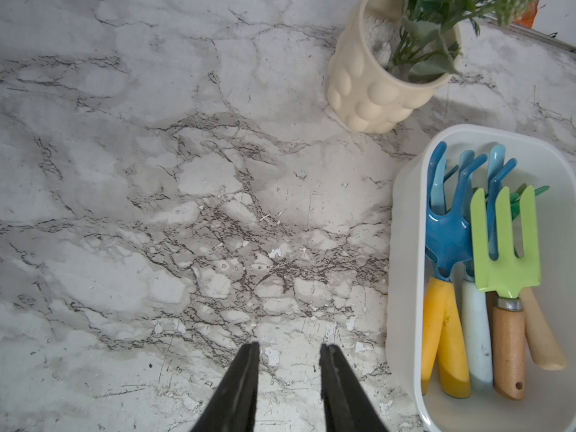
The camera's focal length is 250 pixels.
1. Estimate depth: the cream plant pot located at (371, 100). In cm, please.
21.0 centimetres
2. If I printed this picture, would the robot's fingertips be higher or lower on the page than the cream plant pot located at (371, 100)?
lower
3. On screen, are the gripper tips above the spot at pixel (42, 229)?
no
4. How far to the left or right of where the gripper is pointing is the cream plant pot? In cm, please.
7.1 centimetres to the right
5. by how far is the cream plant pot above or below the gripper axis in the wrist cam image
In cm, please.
7.6 centimetres up
